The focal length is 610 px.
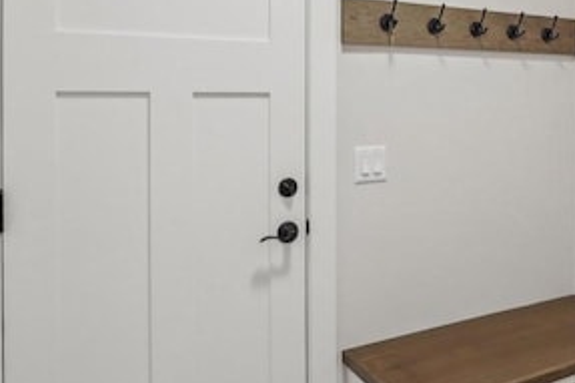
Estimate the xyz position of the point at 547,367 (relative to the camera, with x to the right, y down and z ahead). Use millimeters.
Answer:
(797, 541, 1826)

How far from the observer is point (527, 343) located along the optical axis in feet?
6.60

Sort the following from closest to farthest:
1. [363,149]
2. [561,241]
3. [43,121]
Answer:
1. [43,121]
2. [363,149]
3. [561,241]

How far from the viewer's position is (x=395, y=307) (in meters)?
2.14

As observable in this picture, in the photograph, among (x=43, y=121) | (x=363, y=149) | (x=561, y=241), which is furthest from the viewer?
(x=561, y=241)

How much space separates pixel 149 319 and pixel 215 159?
47 centimetres

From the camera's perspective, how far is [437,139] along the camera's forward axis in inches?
83.1

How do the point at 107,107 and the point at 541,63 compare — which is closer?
the point at 107,107

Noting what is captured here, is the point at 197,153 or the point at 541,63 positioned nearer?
the point at 197,153

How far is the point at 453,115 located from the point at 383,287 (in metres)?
0.65

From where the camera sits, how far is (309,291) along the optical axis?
1.99 meters

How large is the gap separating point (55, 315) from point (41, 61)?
65 centimetres

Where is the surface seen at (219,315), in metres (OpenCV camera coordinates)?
(-0.18, 0.35, 1.91)

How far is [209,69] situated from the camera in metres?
1.80

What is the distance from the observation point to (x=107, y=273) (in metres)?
1.81

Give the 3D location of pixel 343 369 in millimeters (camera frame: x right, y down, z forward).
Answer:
(197, 573, 2083)

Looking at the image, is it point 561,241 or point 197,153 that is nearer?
point 197,153

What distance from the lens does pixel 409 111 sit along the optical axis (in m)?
2.05

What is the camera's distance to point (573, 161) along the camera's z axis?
236cm

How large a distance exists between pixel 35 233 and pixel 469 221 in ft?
4.51

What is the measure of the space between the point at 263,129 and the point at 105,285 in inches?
23.2

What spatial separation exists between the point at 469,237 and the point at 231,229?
0.89 metres

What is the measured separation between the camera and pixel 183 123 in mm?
1798
